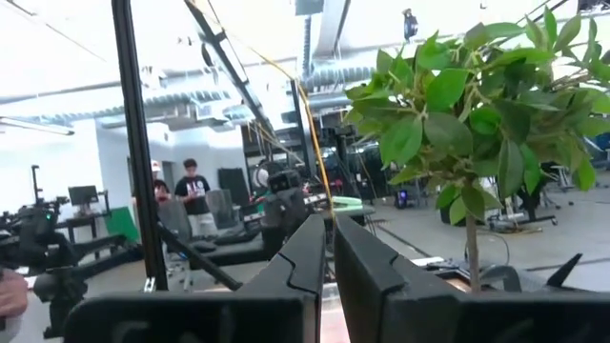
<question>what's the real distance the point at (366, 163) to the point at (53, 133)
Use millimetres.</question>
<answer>~4571 millimetres</answer>
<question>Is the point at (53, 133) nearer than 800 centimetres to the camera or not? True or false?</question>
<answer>True</answer>
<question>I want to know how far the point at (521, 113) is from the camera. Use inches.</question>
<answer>Close to 8.8 inches.</answer>
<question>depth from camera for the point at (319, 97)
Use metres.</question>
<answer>Depth: 4.807 metres.</answer>
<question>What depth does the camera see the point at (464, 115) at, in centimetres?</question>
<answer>The camera is 22.9 centimetres from the point at (464, 115).</answer>
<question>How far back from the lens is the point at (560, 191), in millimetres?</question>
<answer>It's 5058 millimetres away.</answer>
